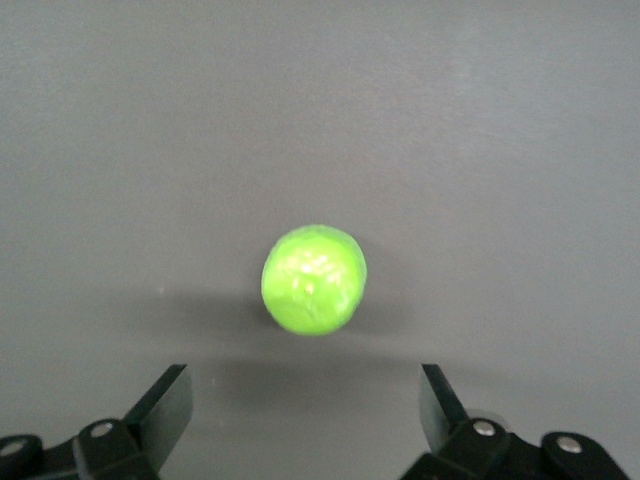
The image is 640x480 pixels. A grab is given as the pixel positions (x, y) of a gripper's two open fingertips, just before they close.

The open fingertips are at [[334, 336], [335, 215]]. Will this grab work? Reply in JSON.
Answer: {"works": true}

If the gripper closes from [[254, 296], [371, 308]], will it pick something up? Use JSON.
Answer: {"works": true}

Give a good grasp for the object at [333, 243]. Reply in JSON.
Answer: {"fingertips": [[255, 252], [374, 299]]}

